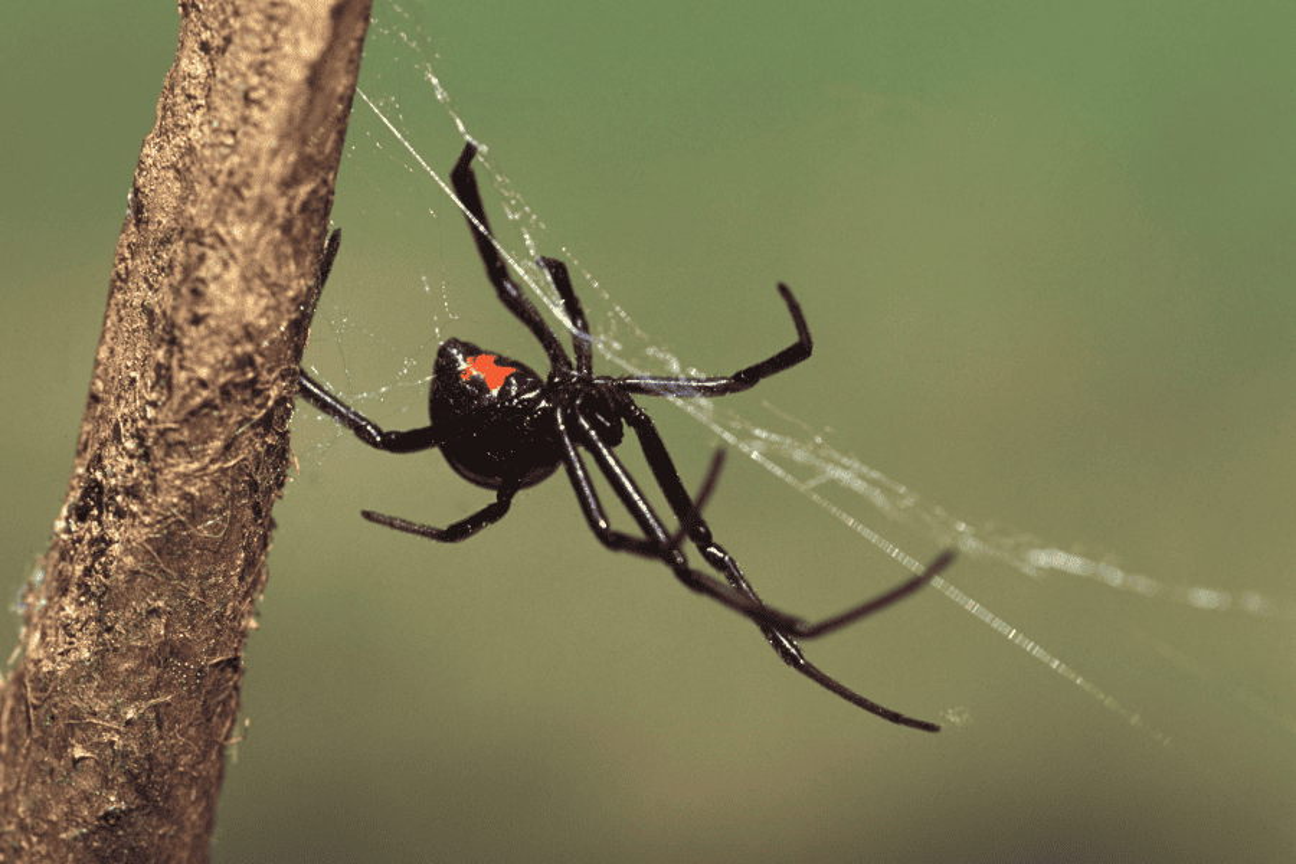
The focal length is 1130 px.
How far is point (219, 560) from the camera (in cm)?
4.1
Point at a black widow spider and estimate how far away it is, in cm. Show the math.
Pixel: (588, 418)
Opposite edges: (323, 262), (933, 723)
Span in the image = sqrt((933 - 323)^2 + (723 - 262)^2) = 765 px
Physical span ≈ 3.8 cm
Depth = focal length * physical span / span in the image = 1130 * 3.8 / 765 = 5.6 cm
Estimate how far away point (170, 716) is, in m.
0.043
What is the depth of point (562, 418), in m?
0.056
